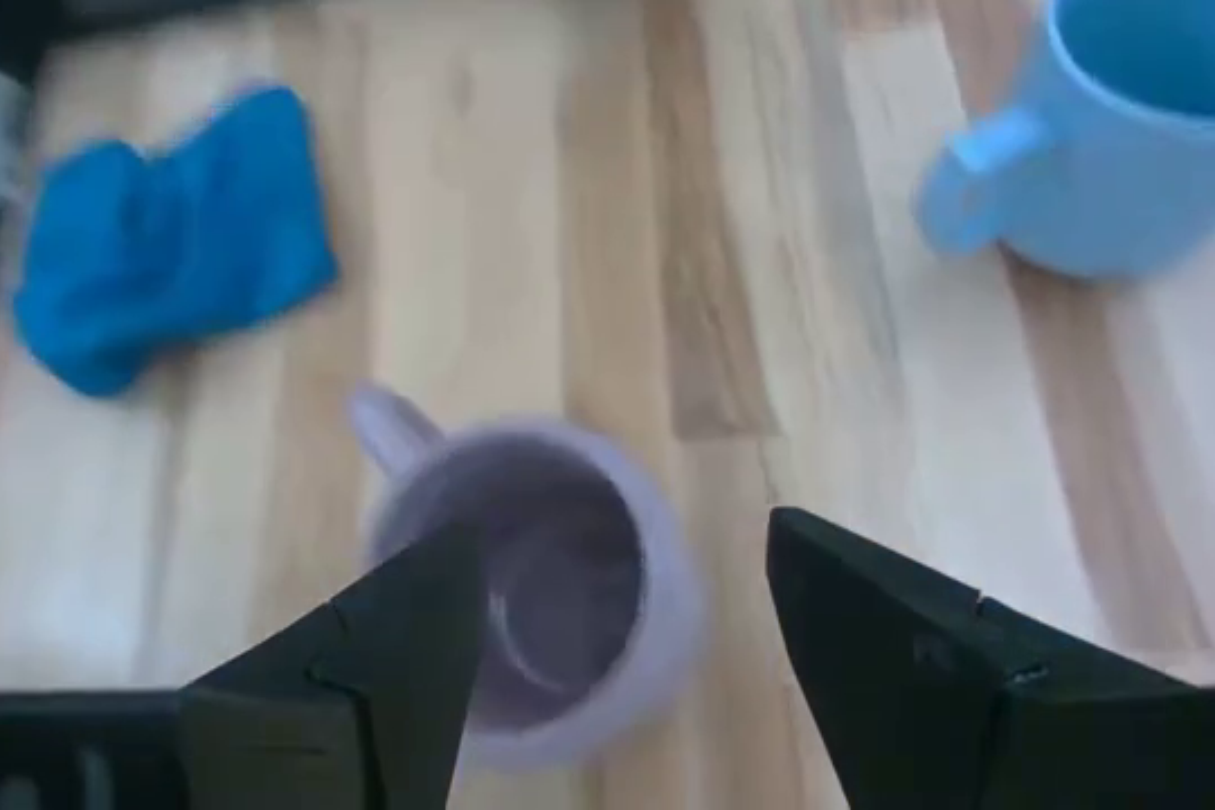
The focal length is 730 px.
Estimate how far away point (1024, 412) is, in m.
0.26
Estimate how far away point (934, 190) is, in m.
0.23
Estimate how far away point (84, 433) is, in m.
0.35
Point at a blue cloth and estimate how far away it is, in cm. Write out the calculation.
Position in the image: (181, 250)
Opposite edges: (13, 313), (314, 165)
Span in the image = √((314 − 13)² + (313 − 165)²) = 335 px
Actual span ≈ 15.6 cm
Distance = focal length × actual span ÷ span in the image = 730 × 15.6 ÷ 335 = 34.0 cm
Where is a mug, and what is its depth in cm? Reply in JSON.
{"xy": [1117, 165], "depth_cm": 21.1}
